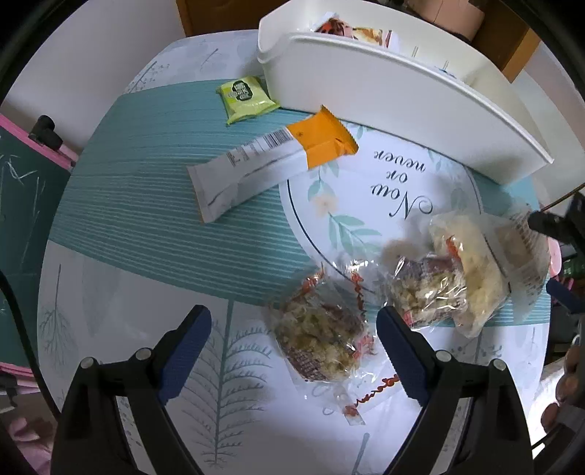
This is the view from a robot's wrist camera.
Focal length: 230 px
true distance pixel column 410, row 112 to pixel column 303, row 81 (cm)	9.0
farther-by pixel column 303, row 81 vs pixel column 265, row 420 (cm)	2.3
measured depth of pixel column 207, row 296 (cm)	13.9
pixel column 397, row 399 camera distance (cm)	12.0
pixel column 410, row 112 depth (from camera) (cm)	14.0
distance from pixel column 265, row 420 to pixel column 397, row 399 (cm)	9.4
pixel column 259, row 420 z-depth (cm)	11.7
